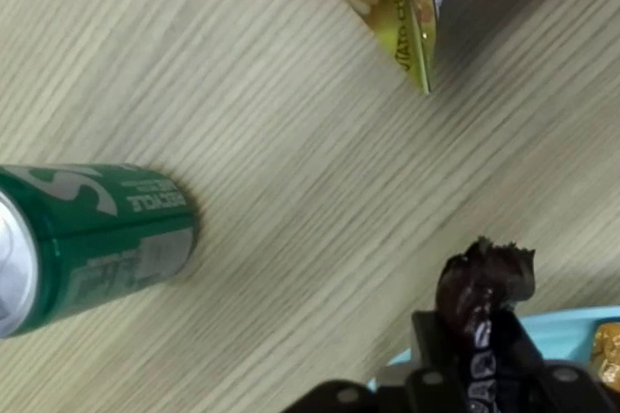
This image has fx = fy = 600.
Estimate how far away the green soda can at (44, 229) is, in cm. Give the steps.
True span: about 5.3 cm
Opposite edges: (44, 167), (44, 325)
Apparent span = 325 - 167 = 158 px
Distance = focal length * true span / apparent span = 600 * 5.3 / 158 = 20.1 cm
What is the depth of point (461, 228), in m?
0.254
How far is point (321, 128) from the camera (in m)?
0.258
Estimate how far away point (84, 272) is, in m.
0.199
